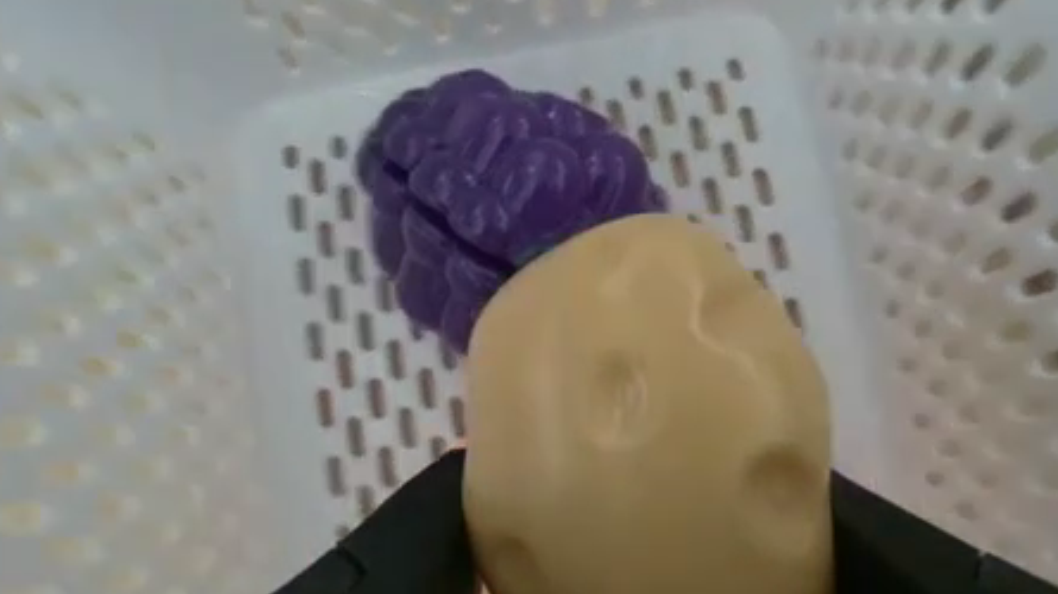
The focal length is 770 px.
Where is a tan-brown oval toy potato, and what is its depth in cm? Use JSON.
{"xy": [650, 519], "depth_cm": 7.8}
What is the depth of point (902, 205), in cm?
13.7
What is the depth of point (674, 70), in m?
0.17
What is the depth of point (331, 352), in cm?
16.0
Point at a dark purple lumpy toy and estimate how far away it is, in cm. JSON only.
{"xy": [495, 169], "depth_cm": 12.1}
